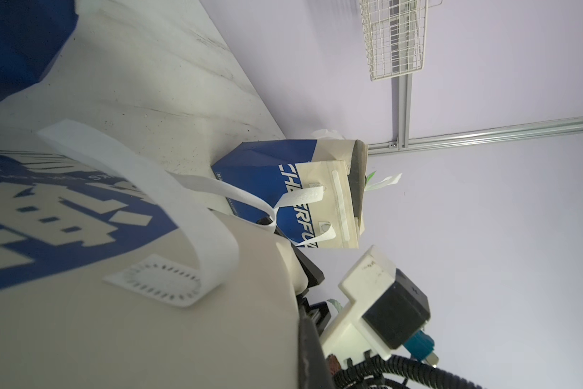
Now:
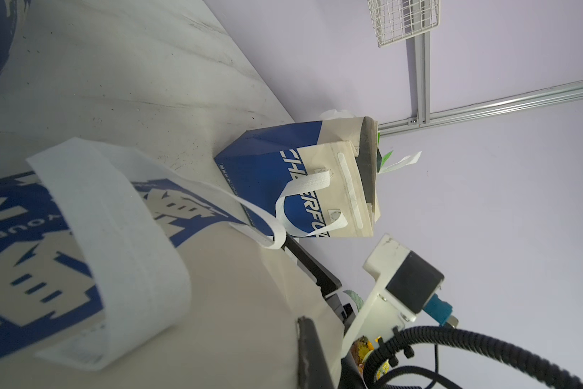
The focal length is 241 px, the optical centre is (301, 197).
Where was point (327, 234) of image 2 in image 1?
[315, 244]
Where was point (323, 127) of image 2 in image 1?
[317, 146]
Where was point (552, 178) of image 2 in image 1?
[509, 204]
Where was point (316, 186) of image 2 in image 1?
[310, 199]
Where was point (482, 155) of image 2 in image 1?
[452, 180]
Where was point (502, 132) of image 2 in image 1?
[469, 161]
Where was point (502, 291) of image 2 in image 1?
[467, 303]
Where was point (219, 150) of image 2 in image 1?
[216, 159]
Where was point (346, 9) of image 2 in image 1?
[341, 42]
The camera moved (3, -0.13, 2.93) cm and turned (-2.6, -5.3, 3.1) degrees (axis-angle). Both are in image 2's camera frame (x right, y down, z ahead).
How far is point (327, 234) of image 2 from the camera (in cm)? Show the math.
In image 1: (315, 244)
Lens distortion: small
Without the rotation = (315, 244) rotated by (2.6, 5.3, -3.1) degrees = (340, 232)
Disparity in x = 340 - 327 = 13 px
Pixels from centre = 340 - 301 = 39 px
Depth = (focal length * move right - pixels from centre * move ahead) / disparity = (241 * 3 - 39 * 2.93) / 13 = (723 - 114.27) / 13 = 608.73 / 13 = 46.8 cm
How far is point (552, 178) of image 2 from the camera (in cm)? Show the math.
In image 1: (509, 204)
Lens distortion: small
Without the rotation = (509, 204) rotated by (2.6, 5.3, -3.1) degrees = (551, 180)
Disparity in y = 180 - 178 = 2 px, too small to triangulate
Estimated depth: about 59.4 cm
